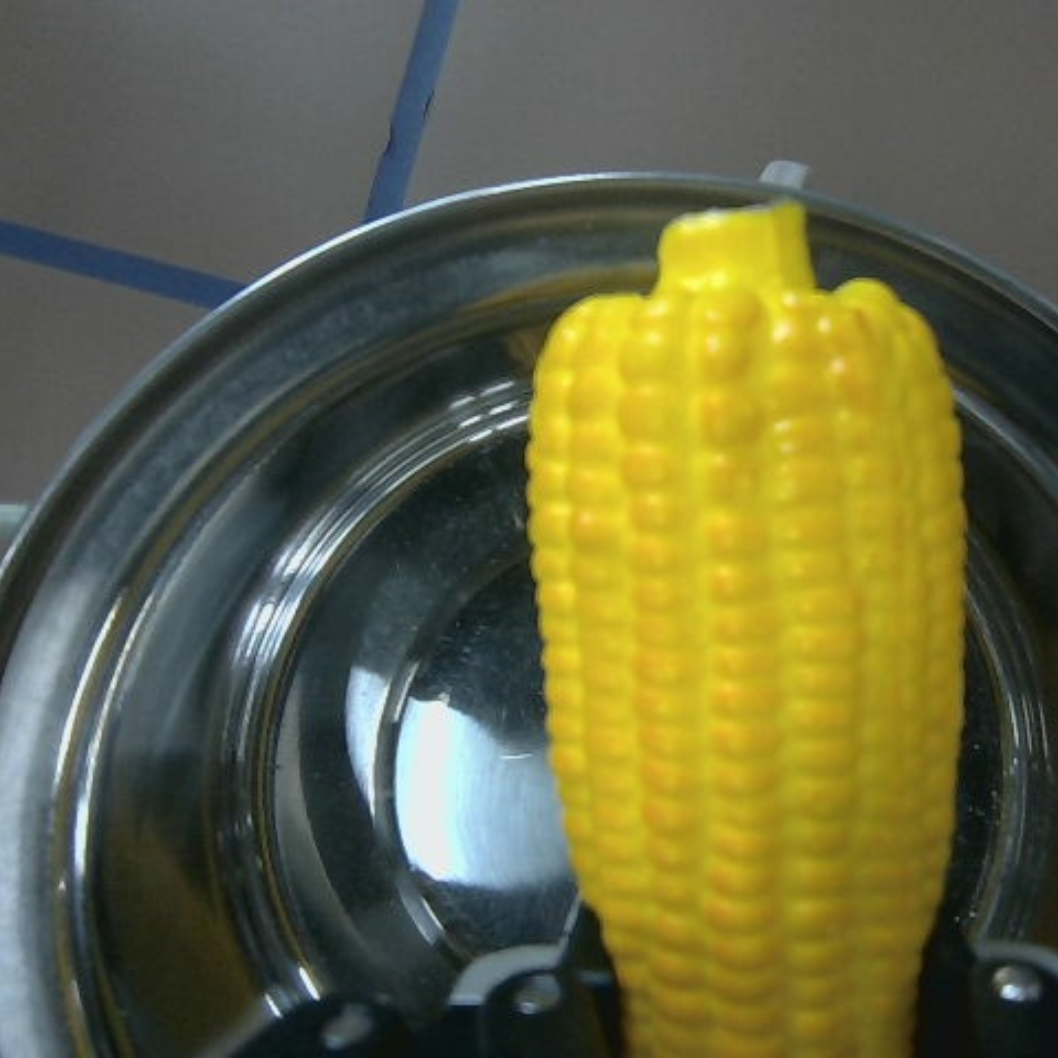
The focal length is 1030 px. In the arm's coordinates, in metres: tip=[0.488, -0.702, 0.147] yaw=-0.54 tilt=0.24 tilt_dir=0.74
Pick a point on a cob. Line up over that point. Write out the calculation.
Cob: at (743, 457)
Where the gripper would land: (747, 898)
Error right in the picture ~ -0.006 m
Error up in the picture ~ 0.061 m
Picture right, in the arm's axes = (cos(yaw), sin(yaw)) = (cos(-0.54), sin(-0.54)) = (0.858, -0.514)
Picture up, in the arm's axes = (-sin(yaw), cos(yaw)) = (0.514, 0.858)
Move = error right * picture right + error up * picture up = -0.006 * (0.858, -0.514) + 0.061 * (0.514, 0.858) = (0.026, 0.055) m
Target = tip + move = (0.488, -0.702) + (0.026, 0.055) = (0.514, -0.647) m
Distance to move = sqrt(0.026**2 + 0.055**2) = 0.061 m
Lined up before the move (within 0.02 m)? 0.061 >= 0.02, so no
